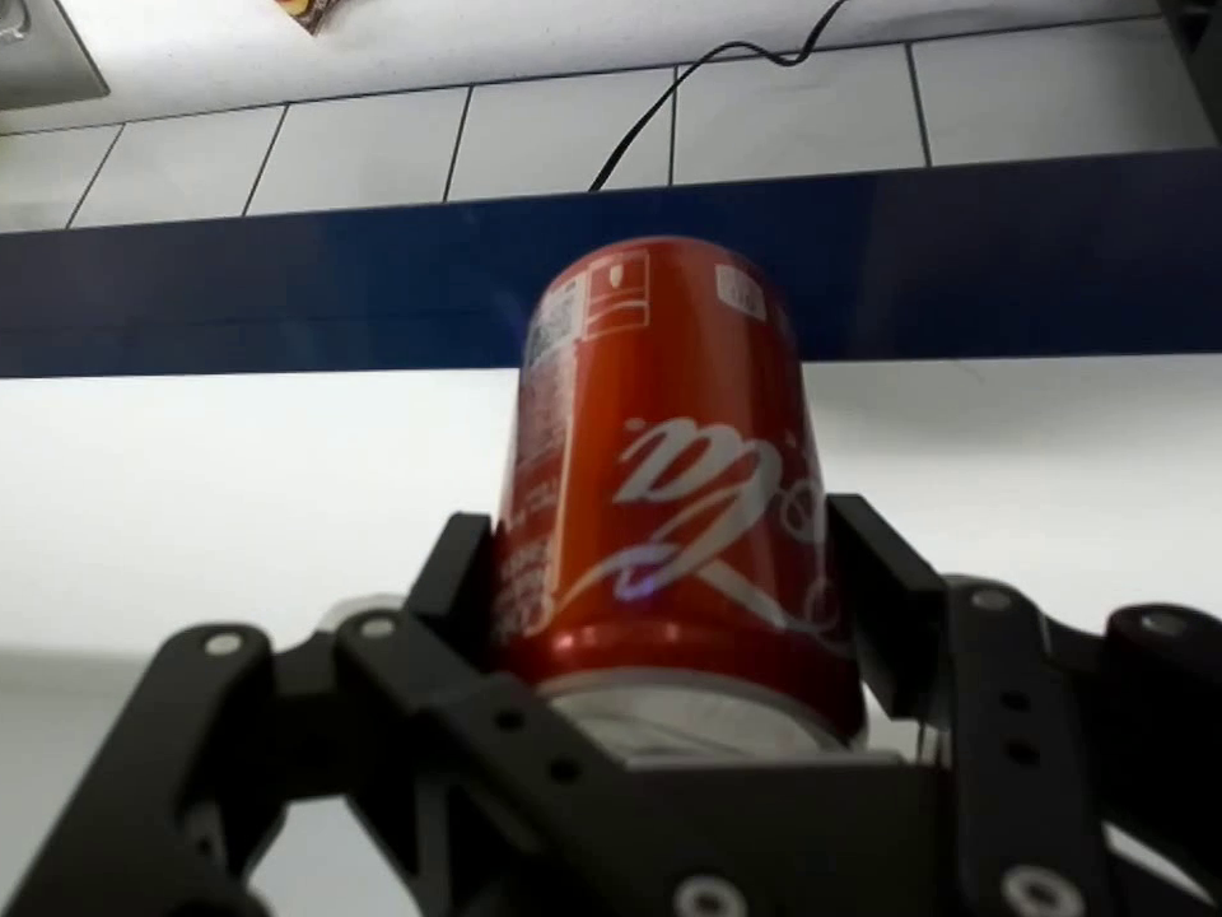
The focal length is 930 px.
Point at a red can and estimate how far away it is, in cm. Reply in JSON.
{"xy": [665, 606], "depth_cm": 12.8}
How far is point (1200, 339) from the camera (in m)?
0.22
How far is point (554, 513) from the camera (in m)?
0.15
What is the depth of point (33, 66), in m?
1.01
